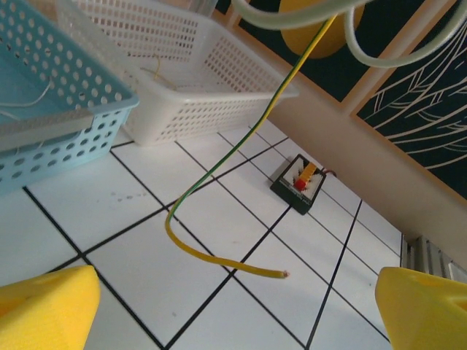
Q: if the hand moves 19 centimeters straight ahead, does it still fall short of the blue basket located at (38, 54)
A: yes
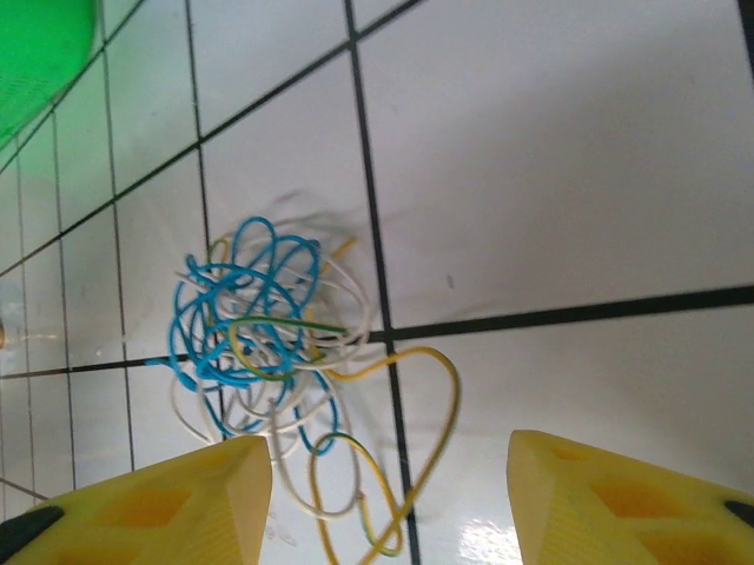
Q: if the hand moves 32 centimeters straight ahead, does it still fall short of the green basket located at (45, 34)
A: no
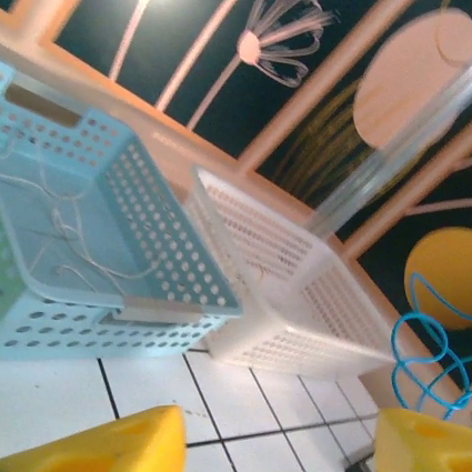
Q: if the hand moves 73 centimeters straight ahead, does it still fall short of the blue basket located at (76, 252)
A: no
